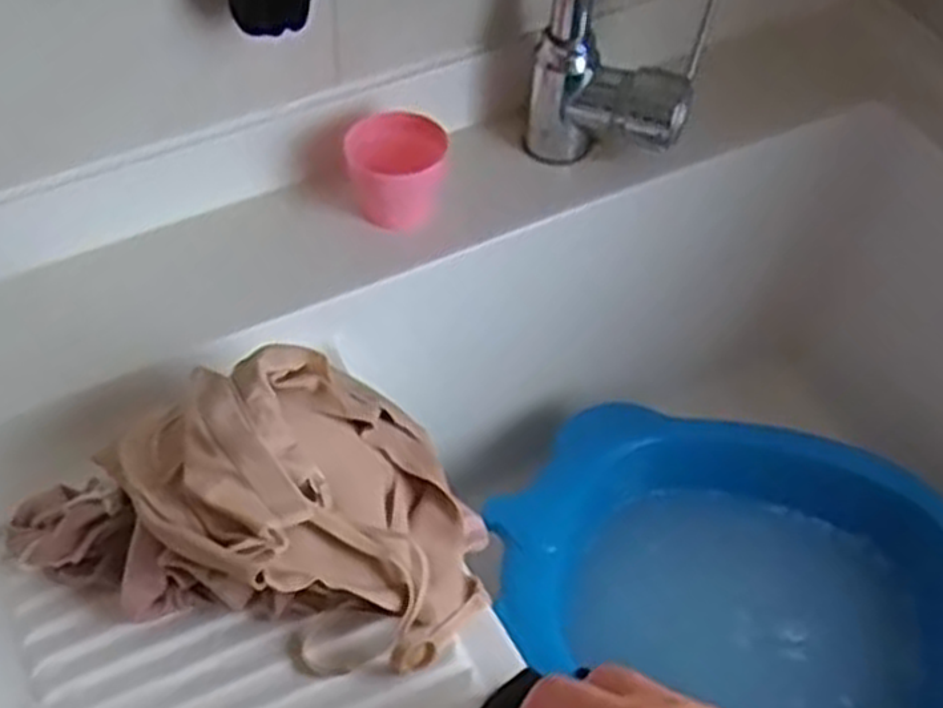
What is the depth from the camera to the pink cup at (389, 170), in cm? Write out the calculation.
Edges: (395, 110), (396, 230)
True size across the line of sight ≈ 7.2 cm
Size in the image = √((396 - 395)² + (230 - 110)²) = 120 px
Focal length ≈ 1010 px
Depth = focal length × true size / size in the image = 1010 × 7.2 / 120 = 60.6 cm
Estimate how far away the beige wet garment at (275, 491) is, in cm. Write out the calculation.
Edges: (37, 493), (470, 617)
True size across the line of sight ≈ 21.6 cm
Size in the image = √((470 - 37)² + (617 - 493)²) = 450 px
Depth = focal length × true size / size in the image = 1010 × 21.6 / 450 = 48.5 cm
